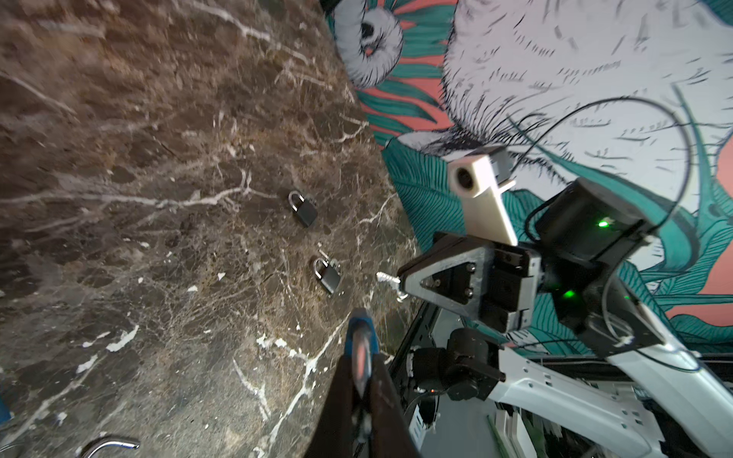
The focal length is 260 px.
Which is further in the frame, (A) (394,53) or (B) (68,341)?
(A) (394,53)

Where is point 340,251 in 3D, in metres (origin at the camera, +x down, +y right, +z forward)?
(0.047, -0.030, 0.423)

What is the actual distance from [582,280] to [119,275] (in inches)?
16.72

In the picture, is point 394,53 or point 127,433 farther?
point 394,53

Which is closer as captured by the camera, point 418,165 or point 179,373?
point 179,373

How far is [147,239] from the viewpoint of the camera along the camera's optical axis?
0.756 ft

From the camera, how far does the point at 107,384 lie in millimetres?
188

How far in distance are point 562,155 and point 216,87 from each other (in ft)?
2.06

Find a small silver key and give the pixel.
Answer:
(386,278)

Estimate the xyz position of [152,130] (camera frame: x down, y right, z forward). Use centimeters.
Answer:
(-8.5, -20.7, 25.8)

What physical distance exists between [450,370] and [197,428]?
0.33m

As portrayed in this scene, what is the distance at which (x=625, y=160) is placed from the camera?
47.7cm

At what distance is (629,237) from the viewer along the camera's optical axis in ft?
0.73

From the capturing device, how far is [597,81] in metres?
0.47

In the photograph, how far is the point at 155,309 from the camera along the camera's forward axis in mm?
221

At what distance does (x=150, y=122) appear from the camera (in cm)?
25.9

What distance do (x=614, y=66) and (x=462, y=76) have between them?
0.838 feet

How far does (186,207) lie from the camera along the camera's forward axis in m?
0.26
